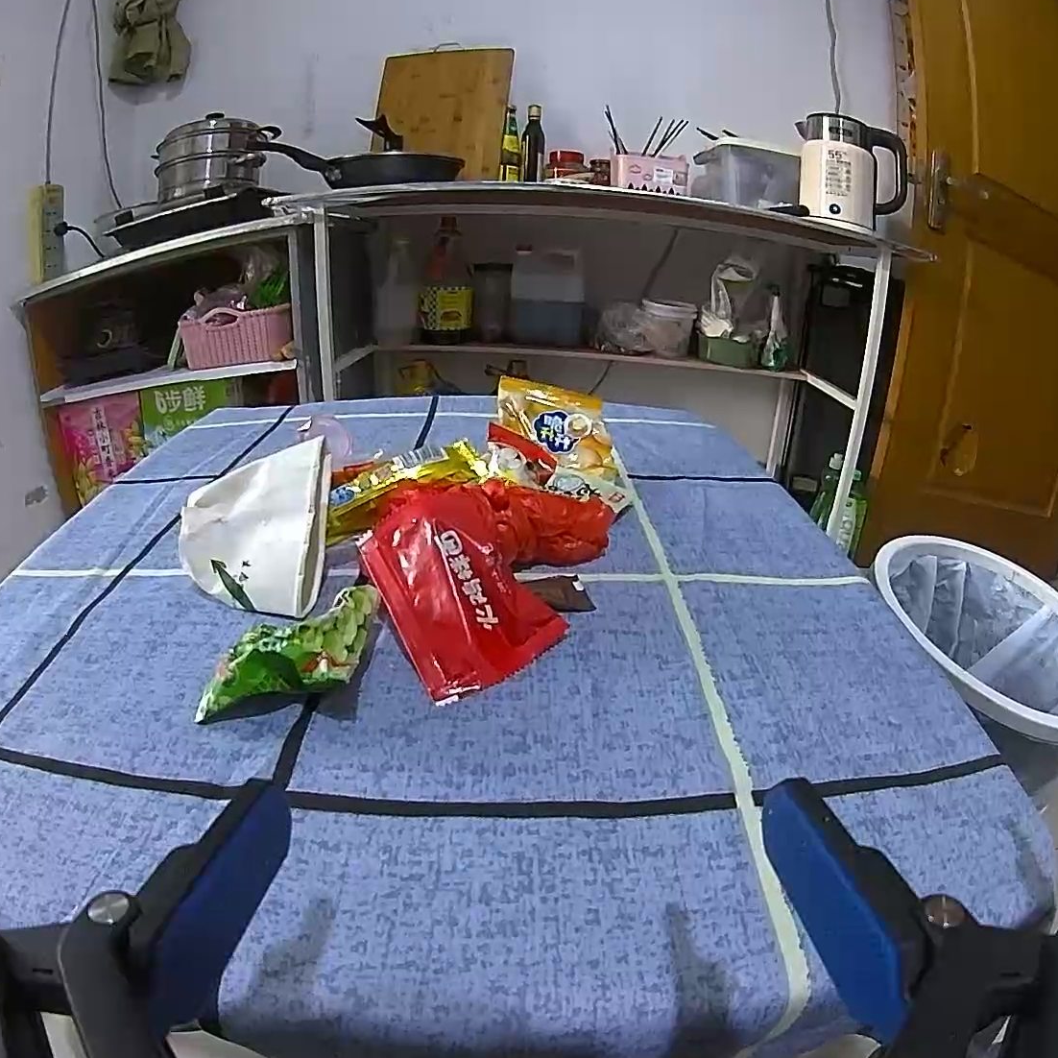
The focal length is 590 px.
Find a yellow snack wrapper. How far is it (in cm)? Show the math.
Position in the image: (561, 420)
Edges: (498, 413), (611, 442)
Span in the image = √((611 − 498)² + (442 − 413)²) = 117 px
Real span ≈ 8.9 cm
Depth = focal length × real span ÷ span in the image = 590 × 8.9 ÷ 117 = 44.9 cm
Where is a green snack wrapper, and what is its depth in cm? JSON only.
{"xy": [304, 658], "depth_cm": 21.2}
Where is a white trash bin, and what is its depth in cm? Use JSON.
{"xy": [1009, 640], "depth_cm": 40.4}
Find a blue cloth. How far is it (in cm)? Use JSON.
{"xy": [592, 944], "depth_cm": 15.1}
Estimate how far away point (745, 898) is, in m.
0.164
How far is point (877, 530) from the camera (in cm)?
117.2
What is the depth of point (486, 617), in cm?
26.2
